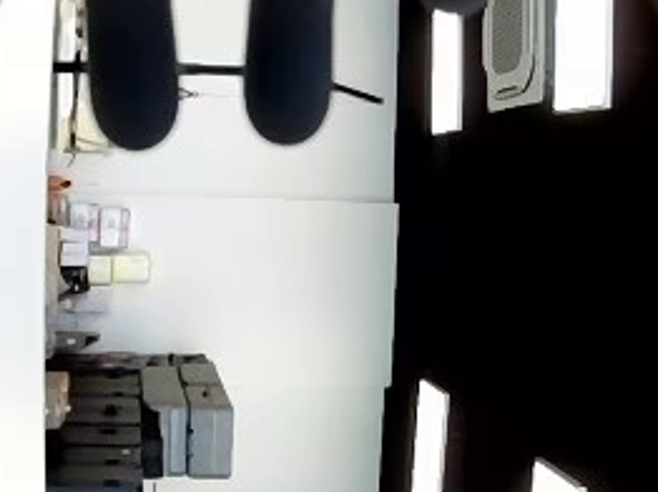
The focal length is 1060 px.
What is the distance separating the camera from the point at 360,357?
4.303m

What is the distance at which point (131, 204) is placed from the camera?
13.500 feet

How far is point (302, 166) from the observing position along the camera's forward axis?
4.163 meters

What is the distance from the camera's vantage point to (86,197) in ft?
13.454

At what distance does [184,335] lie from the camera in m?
4.187

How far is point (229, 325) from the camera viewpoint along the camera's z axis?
4213 mm
